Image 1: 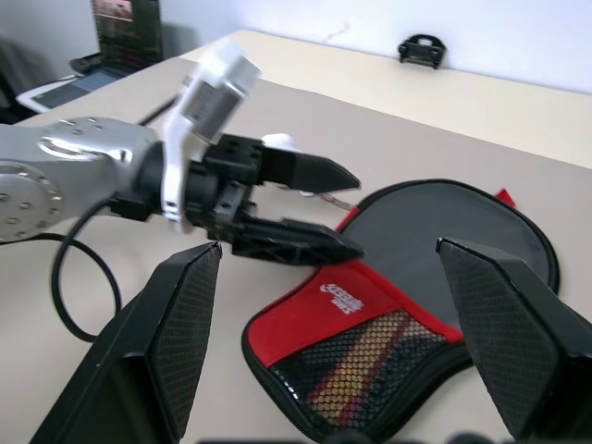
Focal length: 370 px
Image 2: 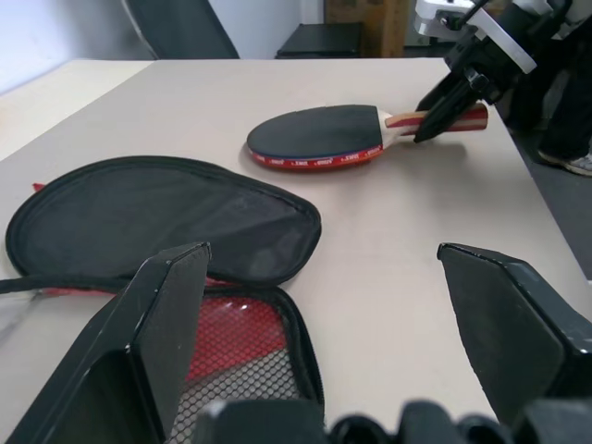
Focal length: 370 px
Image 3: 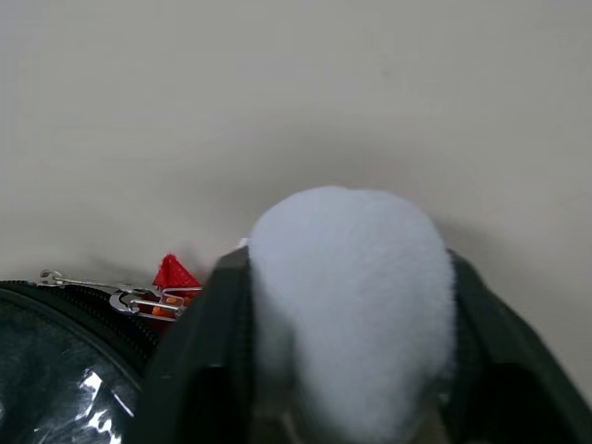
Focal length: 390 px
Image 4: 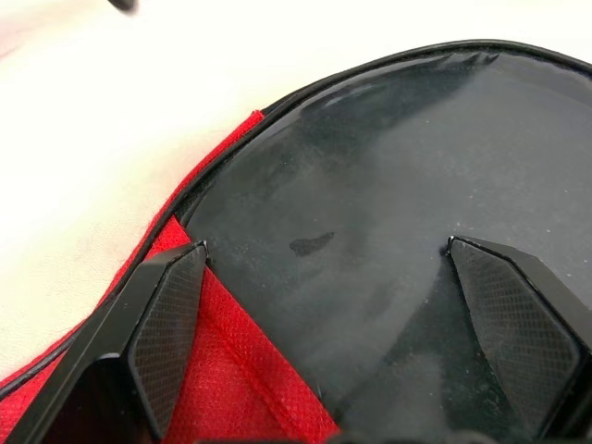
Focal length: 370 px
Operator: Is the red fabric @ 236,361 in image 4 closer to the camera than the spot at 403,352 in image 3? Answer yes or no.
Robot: no
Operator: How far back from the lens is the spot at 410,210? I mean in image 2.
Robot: approx. 32.8 centimeters
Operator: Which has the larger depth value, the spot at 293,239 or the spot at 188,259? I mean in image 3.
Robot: the spot at 188,259
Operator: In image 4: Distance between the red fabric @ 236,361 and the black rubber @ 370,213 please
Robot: approx. 5.7 centimeters
